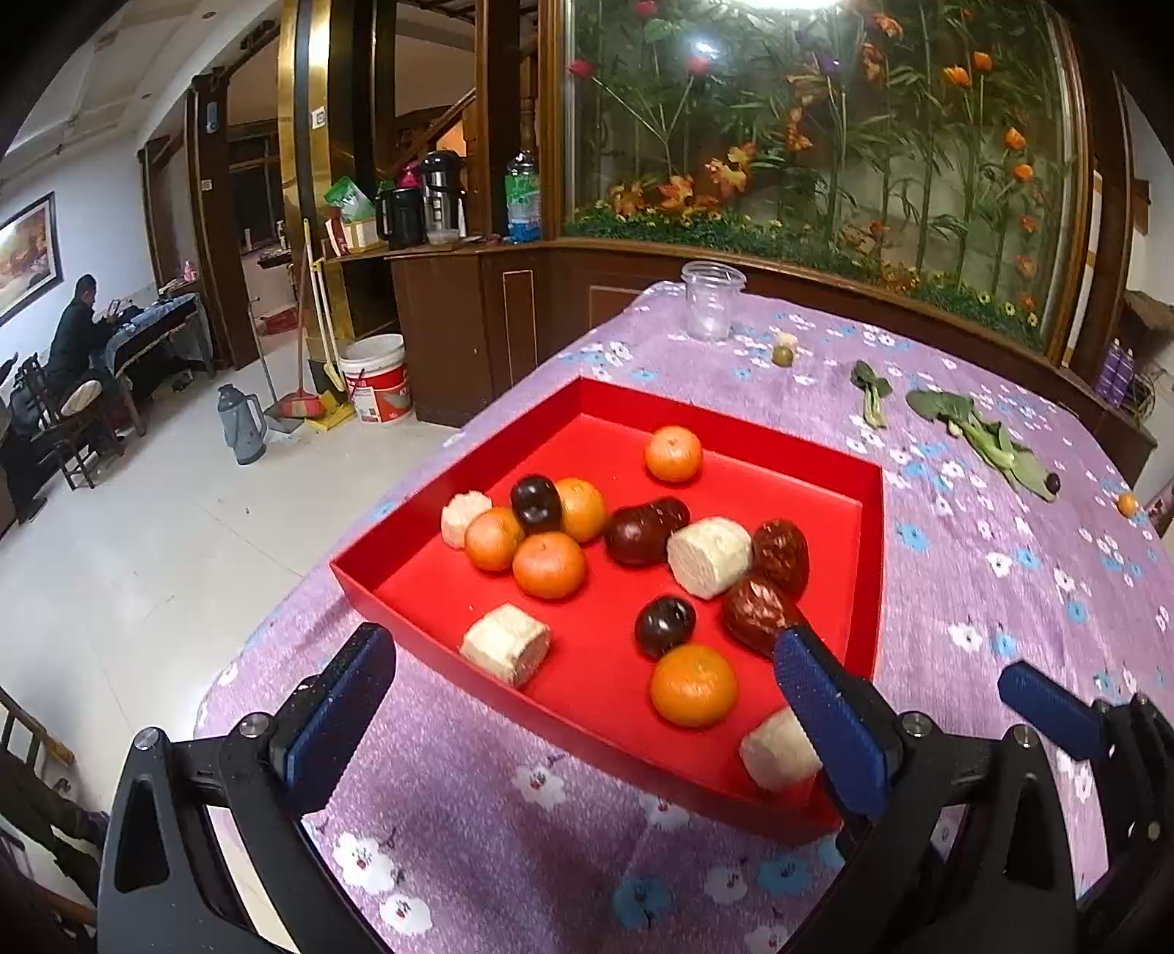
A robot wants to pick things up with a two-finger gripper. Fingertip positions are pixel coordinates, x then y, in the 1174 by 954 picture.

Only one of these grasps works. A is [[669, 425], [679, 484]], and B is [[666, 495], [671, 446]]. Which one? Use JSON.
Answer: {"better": "B", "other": "blocked"}

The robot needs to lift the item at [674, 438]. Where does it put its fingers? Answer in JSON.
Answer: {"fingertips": [[624, 465], [716, 472]]}

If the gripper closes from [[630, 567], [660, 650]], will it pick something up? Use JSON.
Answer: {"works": false, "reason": "misses"}

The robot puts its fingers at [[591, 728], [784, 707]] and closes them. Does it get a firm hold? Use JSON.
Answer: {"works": false, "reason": "blocked"}

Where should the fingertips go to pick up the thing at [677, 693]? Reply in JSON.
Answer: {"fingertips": [[688, 641], [693, 764]]}

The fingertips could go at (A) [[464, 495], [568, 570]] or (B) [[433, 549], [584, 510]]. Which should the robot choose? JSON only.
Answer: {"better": "B", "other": "slips"}

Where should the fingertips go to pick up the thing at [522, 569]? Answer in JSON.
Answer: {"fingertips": [[450, 561], [573, 517]]}

